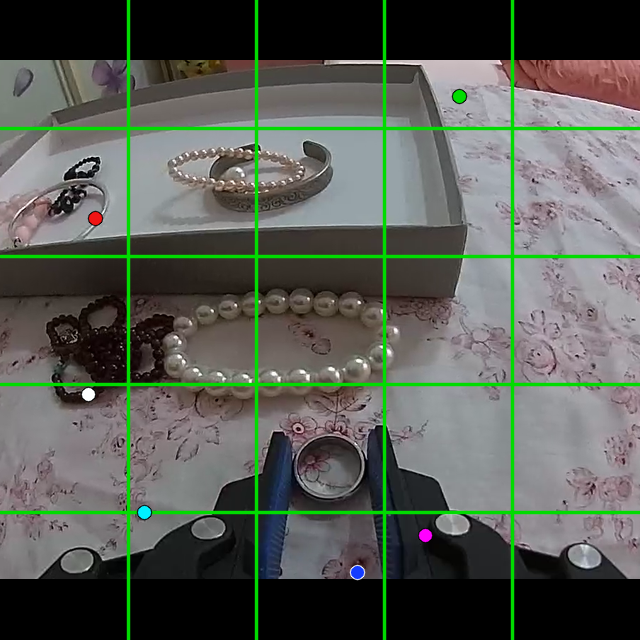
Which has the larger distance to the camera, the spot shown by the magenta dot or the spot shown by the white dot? The spot shown by the white dot
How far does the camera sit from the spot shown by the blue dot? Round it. Approx. 10cm
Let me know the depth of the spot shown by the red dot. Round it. Approx. 23cm
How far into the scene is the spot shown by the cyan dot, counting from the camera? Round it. Approx. 12cm
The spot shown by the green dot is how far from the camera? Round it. Approx. 31cm
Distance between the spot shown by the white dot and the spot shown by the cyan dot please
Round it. Approx. 5cm
